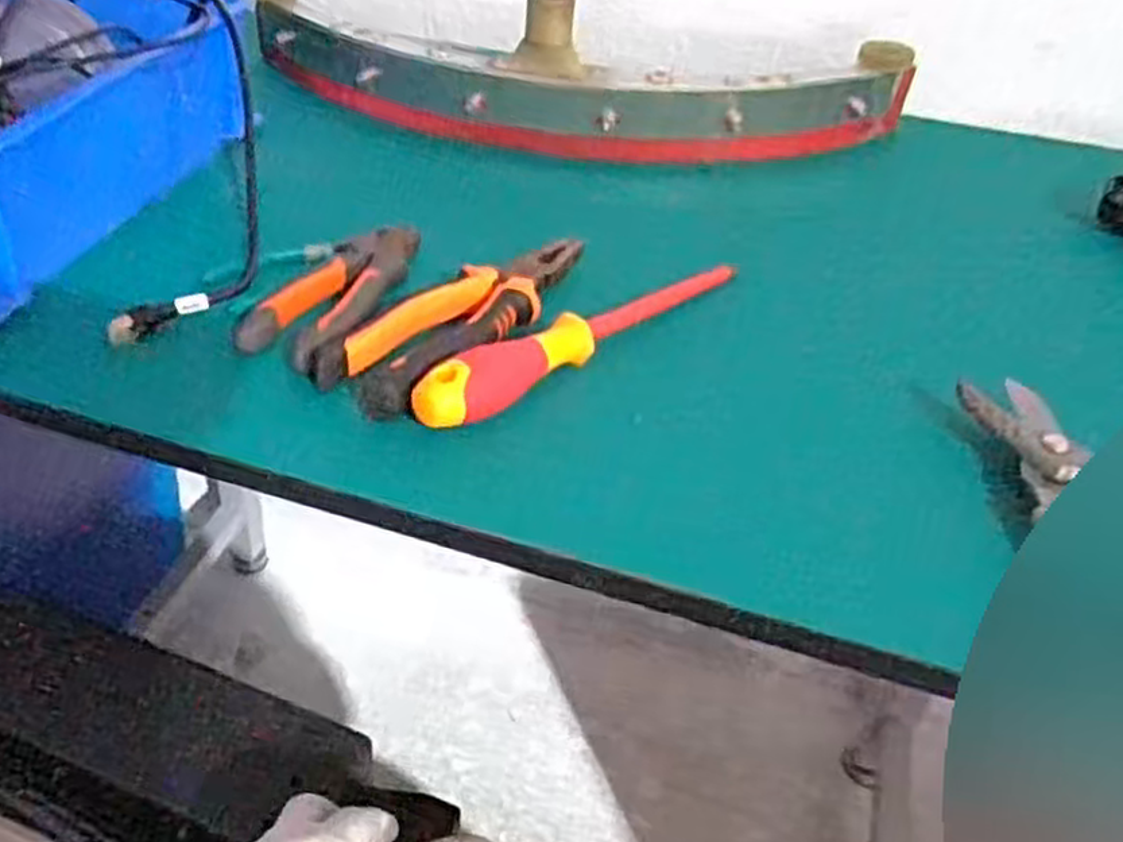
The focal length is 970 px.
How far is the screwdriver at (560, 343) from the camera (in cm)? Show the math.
Edges: (416, 422), (729, 266)
True span across the view ≈ 19.0 cm
Span in the image = √((729 - 416)² + (422 - 266)²) = 350 px
Distance from the camera = focal length · true span / span in the image = 970 · 19.0 / 350 = 52.7 cm
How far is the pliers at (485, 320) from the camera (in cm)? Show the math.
Edges: (357, 389), (583, 242)
True span across the view ≈ 15.0 cm
Span in the image = √((583 - 357)² + (389 - 242)²) = 270 px
Distance from the camera = focal length · true span / span in the image = 970 · 15.0 / 270 = 53.9 cm
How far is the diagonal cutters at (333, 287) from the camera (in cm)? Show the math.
Edges: (255, 355), (397, 226)
True span across the view ≈ 11.0 cm
Span in the image = √((397 - 255)² + (355 - 226)²) = 192 px
Distance from the camera = focal length · true span / span in the image = 970 · 11.0 / 192 = 55.6 cm
